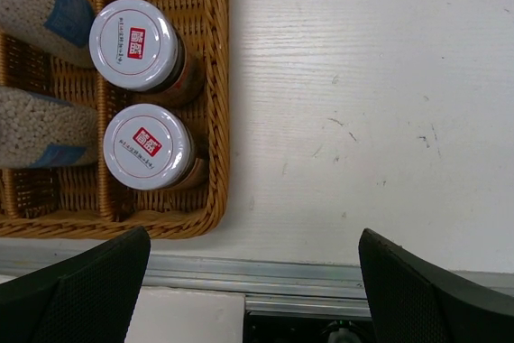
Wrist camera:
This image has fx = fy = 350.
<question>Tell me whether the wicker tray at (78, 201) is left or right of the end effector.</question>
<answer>The lateral correction needed for the wicker tray is to the left.</answer>
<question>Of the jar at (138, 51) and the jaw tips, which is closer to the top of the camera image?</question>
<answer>The jar at (138, 51) is nearer the top of the camera image than the jaw tips.</answer>
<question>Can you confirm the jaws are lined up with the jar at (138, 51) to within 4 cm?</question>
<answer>No.</answer>
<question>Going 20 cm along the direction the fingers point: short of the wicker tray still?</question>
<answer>No.</answer>
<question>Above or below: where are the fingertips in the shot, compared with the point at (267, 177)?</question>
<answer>The fingertips appear below the point at (267, 177) in the shot.</answer>
